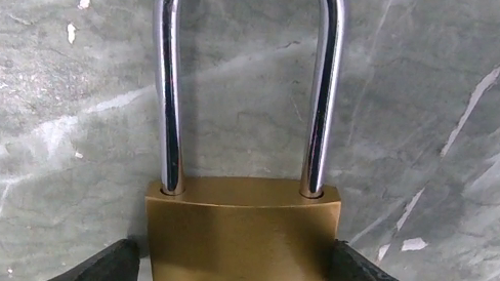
The brass padlock at column 240, row 230 is at a depth of 5.1 inches.
